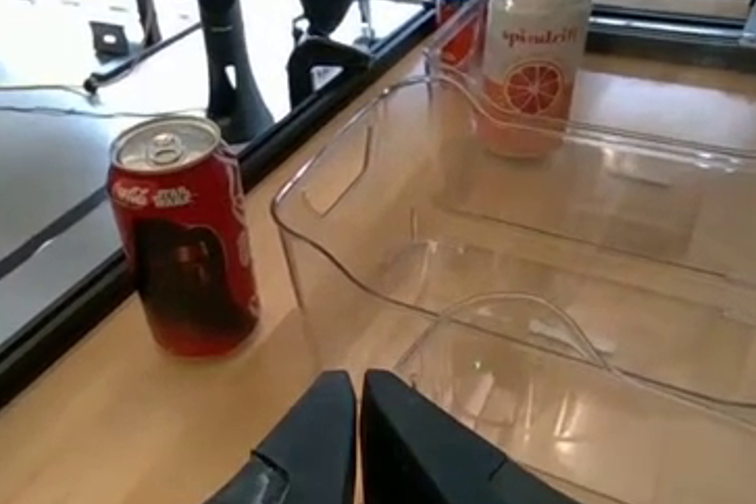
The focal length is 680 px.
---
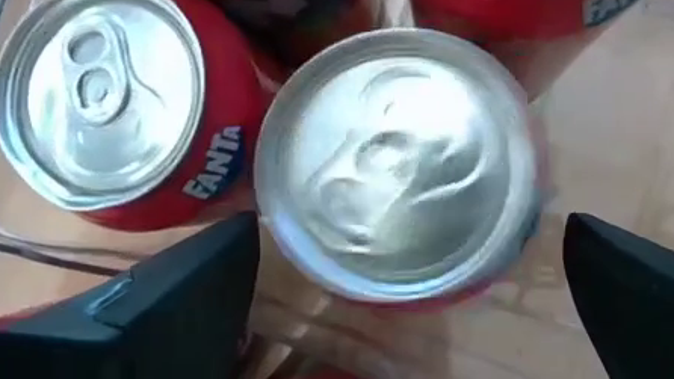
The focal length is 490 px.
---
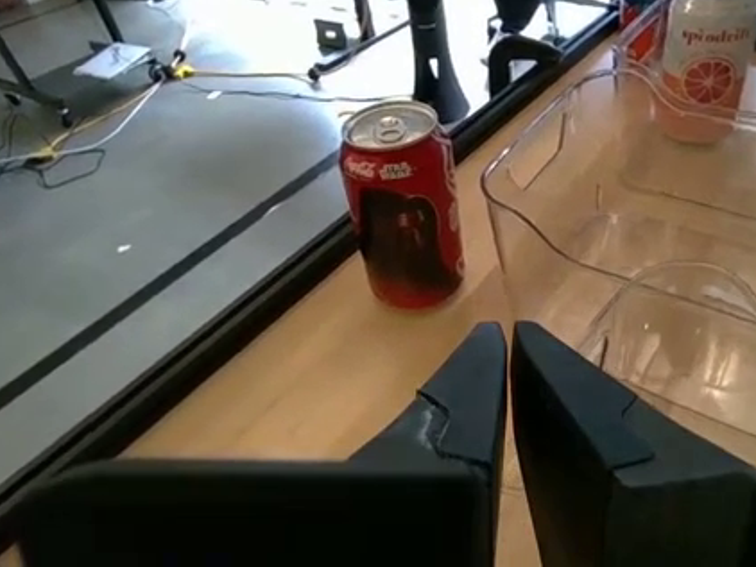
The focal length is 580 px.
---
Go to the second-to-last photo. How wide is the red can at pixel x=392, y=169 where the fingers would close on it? Approximately 57 millimeters
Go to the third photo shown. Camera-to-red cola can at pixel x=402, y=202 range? Approximately 322 millimeters
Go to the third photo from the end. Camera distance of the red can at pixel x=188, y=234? Approximately 322 millimeters
